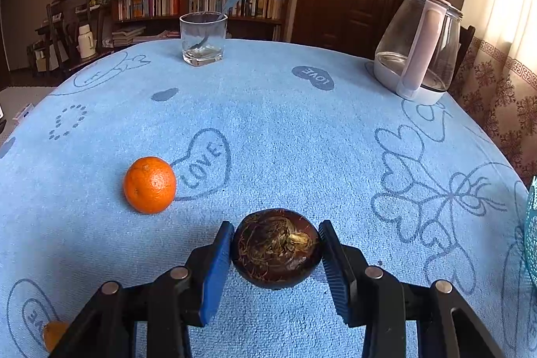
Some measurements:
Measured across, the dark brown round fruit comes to 1.6 in.
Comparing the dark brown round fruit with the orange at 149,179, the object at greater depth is the orange.
